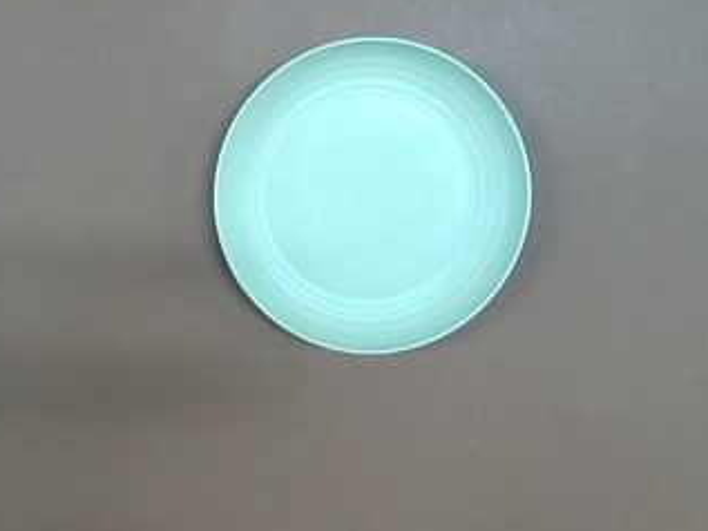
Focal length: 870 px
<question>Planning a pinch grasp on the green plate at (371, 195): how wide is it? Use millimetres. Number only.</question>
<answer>225</answer>
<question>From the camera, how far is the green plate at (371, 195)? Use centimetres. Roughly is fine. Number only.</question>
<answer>62</answer>
